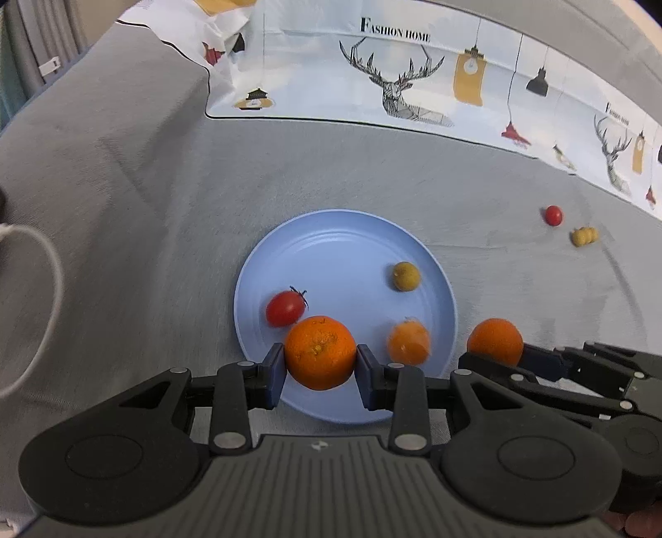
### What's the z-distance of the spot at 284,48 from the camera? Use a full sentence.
The spot at 284,48 lies at roughly 41.8 centimeters from the camera.

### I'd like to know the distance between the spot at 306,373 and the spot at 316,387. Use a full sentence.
A string stretched from the spot at 306,373 to the spot at 316,387 would measure 0.8 centimeters.

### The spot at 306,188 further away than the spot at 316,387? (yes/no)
Yes

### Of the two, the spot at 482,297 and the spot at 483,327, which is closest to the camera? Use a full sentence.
Of the spot at 482,297 and the spot at 483,327, the one in front from the camera's view is the spot at 483,327.

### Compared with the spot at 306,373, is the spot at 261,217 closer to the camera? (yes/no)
No

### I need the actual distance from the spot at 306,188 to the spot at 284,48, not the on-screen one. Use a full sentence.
The direct distance between the spot at 306,188 and the spot at 284,48 works out to 30.5 centimeters.

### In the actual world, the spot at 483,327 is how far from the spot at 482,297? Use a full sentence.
The 3D distance between the spot at 483,327 and the spot at 482,297 comes to 14.7 centimeters.

